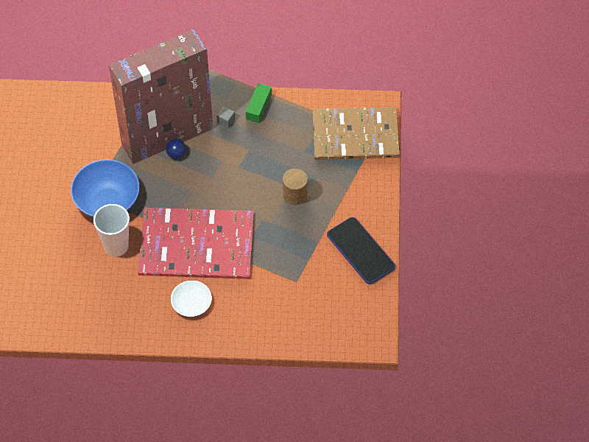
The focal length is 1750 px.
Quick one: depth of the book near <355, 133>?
369 cm
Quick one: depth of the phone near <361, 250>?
355 cm
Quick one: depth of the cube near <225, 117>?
369 cm
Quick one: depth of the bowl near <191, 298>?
349 cm
